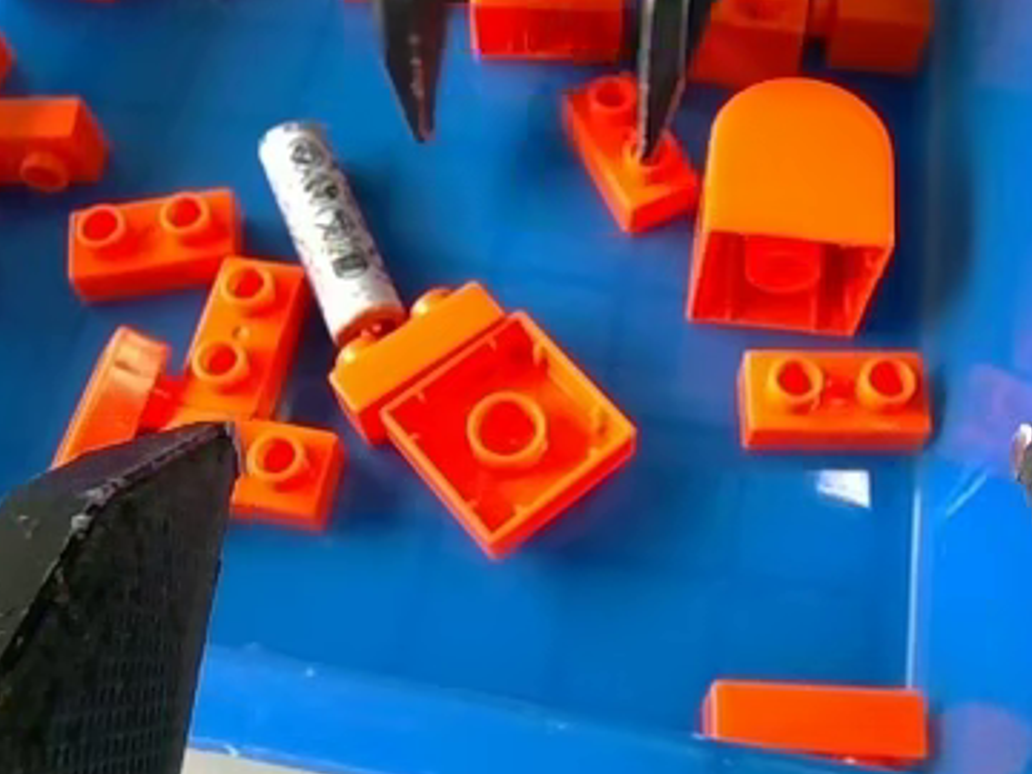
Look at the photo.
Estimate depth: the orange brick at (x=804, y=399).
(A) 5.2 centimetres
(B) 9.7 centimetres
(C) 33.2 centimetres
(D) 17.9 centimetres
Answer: D
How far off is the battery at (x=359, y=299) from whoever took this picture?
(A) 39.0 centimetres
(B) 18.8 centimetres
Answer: B
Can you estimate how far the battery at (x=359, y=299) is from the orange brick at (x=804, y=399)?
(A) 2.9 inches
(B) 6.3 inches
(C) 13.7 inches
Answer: A
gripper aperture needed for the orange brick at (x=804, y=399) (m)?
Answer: 0.016 metres.
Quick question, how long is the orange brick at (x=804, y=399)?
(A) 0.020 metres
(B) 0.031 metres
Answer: B
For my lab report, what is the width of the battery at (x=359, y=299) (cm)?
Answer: 1.2 centimetres.
